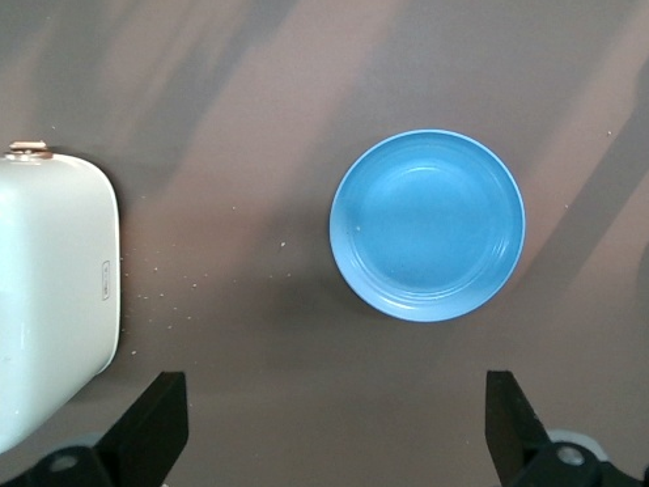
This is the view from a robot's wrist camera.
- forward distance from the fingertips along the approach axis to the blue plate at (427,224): 371 mm
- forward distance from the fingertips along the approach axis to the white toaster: 204 mm
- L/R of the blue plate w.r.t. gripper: right
